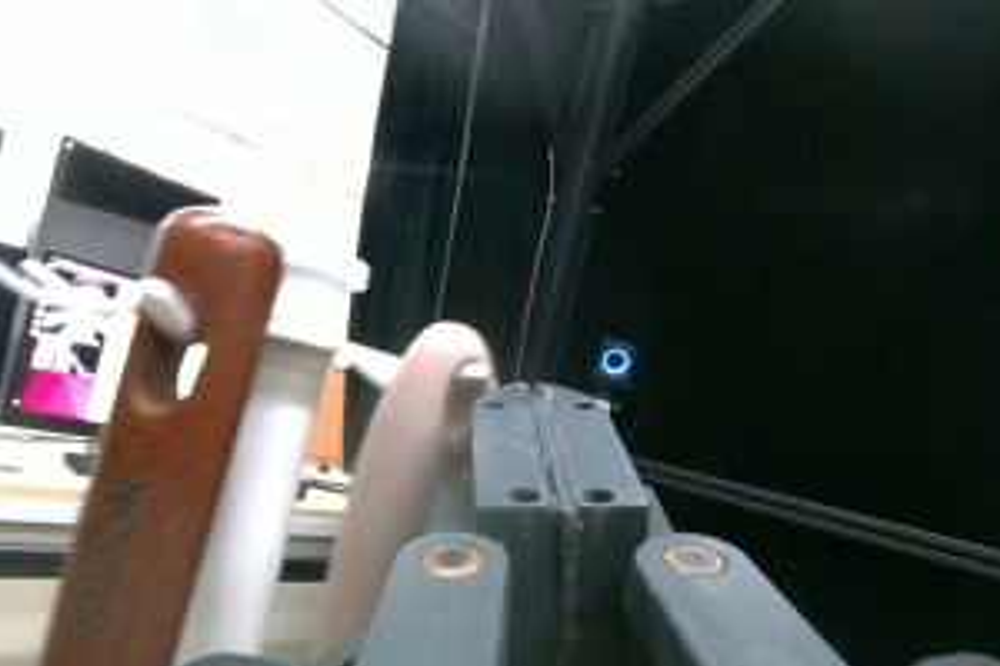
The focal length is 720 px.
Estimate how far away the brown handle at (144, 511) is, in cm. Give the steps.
Real size ~ 1.7 cm
Opposite edges: (87, 496), (206, 528)
Apparent size = sqrt((206 - 87)**2 + (528 - 496)**2) = 123 px
Depth = focal length * real size / apparent size = 720 * 1.7 / 123 = 10.0 cm
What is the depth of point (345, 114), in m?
3.893
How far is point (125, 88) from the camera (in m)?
3.510
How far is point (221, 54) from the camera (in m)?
3.562
